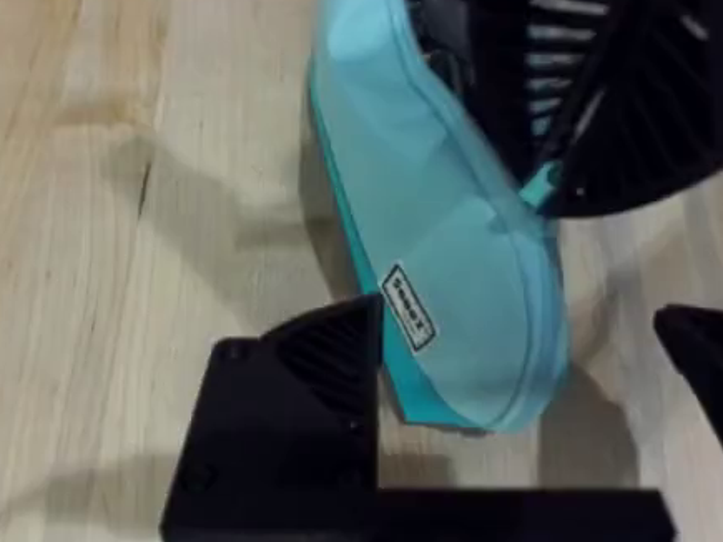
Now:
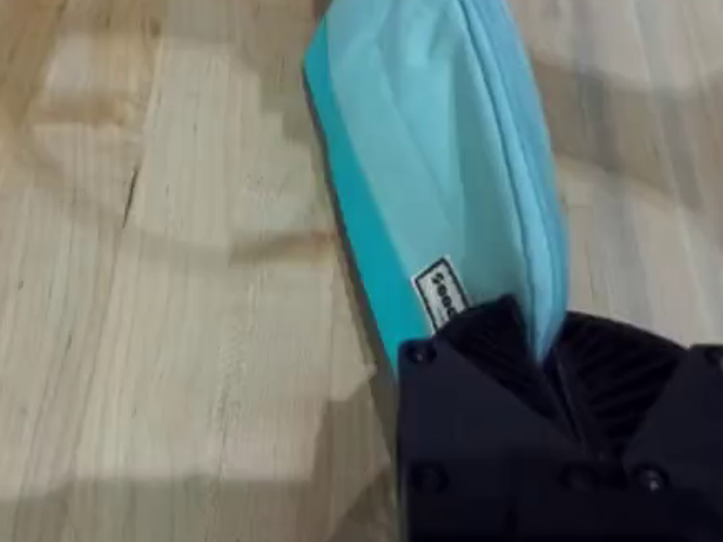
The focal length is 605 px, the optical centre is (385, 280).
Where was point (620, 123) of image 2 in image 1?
hidden
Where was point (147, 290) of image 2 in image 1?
[160, 277]
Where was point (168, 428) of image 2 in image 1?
[183, 401]
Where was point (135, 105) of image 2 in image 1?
[145, 105]
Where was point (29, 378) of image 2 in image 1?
[58, 359]
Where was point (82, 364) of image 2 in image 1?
[104, 346]
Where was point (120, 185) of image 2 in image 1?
[133, 181]
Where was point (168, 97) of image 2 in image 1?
[175, 95]
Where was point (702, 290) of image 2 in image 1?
[693, 261]
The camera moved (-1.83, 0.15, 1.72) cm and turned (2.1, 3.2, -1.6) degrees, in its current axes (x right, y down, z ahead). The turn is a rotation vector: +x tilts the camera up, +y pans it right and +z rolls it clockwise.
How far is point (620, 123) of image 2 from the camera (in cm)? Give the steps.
Match in image 1: hidden, so can't triangulate
Estimated depth ≈ 35.2 cm
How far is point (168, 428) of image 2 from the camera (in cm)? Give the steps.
Match in image 1: (183, 401)
Lens distortion: small
Without the rotation = (183, 401) rotated by (-2.1, -3.2, 1.6) degrees = (139, 421)
Disparity in x = 139 − 168 = -29 px
Pixels from centre = 139 − 385 = -246 px
Depth = (focal length × move right − pixels from centre × move ahead) ÷ disparity = (605 × (-1.83) − (-246) × 1.72) ÷ (-29) = (-1107.15 − (-423.12)) ÷ (-29) = -684.03 ÷ (-29) = 23.6 cm
